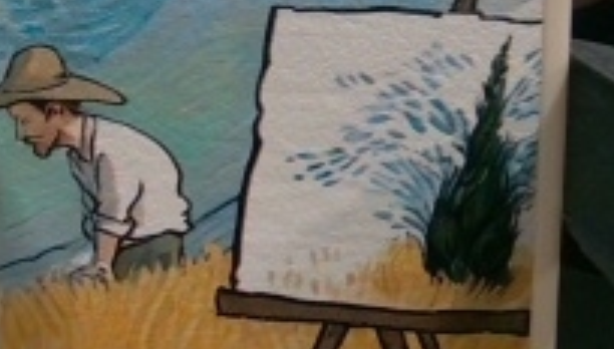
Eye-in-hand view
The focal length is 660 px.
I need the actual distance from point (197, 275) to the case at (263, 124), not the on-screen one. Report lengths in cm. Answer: Just about 2.0 cm.
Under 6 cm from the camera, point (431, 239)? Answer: No.
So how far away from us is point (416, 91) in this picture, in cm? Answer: Maybe 7.9 cm.
